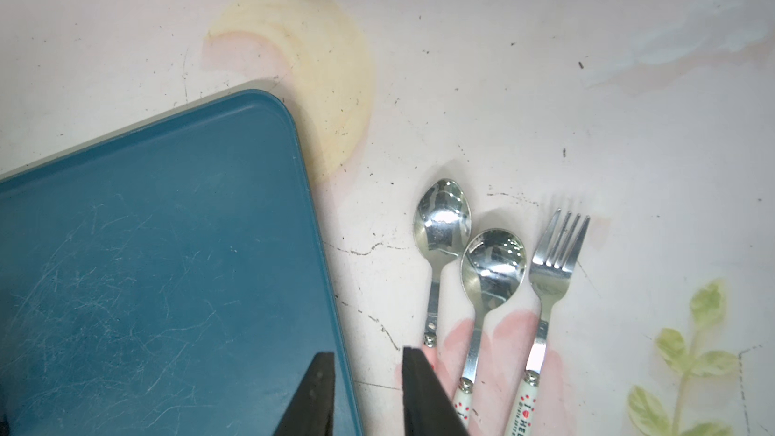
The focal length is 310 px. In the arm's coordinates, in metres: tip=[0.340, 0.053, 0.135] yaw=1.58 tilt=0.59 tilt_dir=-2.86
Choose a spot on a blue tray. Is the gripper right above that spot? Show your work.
Blue tray: at (140, 259)
Going straight down, the gripper lands at: (398, 288)
Error right in the image ≈ -0.203 m
Error up in the image ≈ 0.014 m
Image right, in the arm's axes = (cos(yaw), sin(yaw)) = (cos(1.58), sin(1.58)) = (-0.009, 1.000)
Image up, in the arm's axes = (-sin(yaw), cos(yaw)) = (-1.000, -0.009)
Move = error right × image right + error up × image up = -0.203 × (-0.009, 1.000) + 0.014 × (-1.000, -0.009) = (-0.012, -0.203) m
Target = tip + move = (0.340, 0.053) + (-0.012, -0.203) = (0.328, -0.150) m
Distance to move = √((-0.012)² + (-0.203)²) = 0.203 m
Lined up (within 0.02 m)? 0.203 ≥ 0.02, so no
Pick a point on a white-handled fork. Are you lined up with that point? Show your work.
White-handled fork: at (554, 259)
Going straight down, the gripper lands at: (398, 288)
Error right in the image ≈ 0.098 m
Error up in the image ≈ 0.020 m
Image right, in the arm's axes = (cos(yaw), sin(yaw)) = (cos(1.58), sin(1.58)) = (-0.009, 1.000)
Image up, in the arm's axes = (-sin(yaw), cos(yaw)) = (-1.000, -0.009)
Move = error right × image right + error up × image up = 0.098 × (-0.009, 1.000) + 0.020 × (-1.000, -0.009) = (-0.021, 0.098) m
Target = tip + move = (0.340, 0.053) + (-0.021, 0.098) = (0.319, 0.151) m
Distance to move = √((-0.021)² + 0.098²) = 0.100 m
Lined up (within 0.02 m)? 0.100 ≥ 0.02, so no
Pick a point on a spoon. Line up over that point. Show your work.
Spoon: at (495, 261)
Going straight down, the gripper lands at: (398, 288)
Error right in the image ≈ 0.057 m
Error up in the image ≈ 0.021 m
Image right, in the arm's axes = (cos(yaw), sin(yaw)) = (cos(1.58), sin(1.58)) = (-0.009, 1.000)
Image up, in the arm's axes = (-sin(yaw), cos(yaw)) = (-1.000, -0.009)
Move = error right × image right + error up × image up = 0.057 × (-0.009, 1.000) + 0.021 × (-1.000, -0.009) = (-0.022, 0.057) m
Target = tip + move = (0.340, 0.053) + (-0.022, 0.057) = (0.318, 0.110) m
Distance to move = √((-0.022)² + 0.057²) = 0.061 m
Already lined up (within 0.02 m)? 0.061 ≥ 0.02, so no
